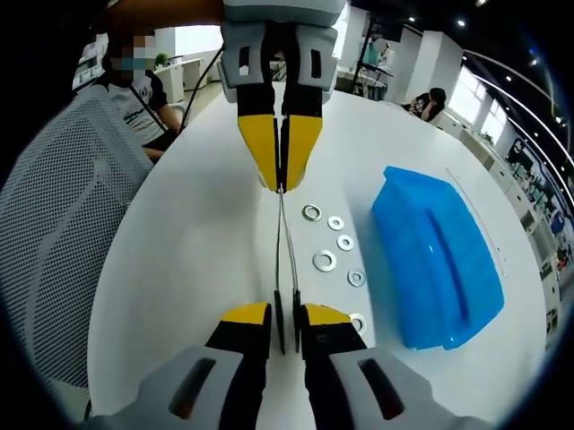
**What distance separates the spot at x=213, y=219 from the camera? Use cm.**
16.3 cm

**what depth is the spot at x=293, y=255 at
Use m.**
0.151 m

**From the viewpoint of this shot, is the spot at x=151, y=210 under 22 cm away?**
Yep

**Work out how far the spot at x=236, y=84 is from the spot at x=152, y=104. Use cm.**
82.1 cm

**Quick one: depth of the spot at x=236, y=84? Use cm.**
8.9 cm

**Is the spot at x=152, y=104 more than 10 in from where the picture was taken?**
Yep

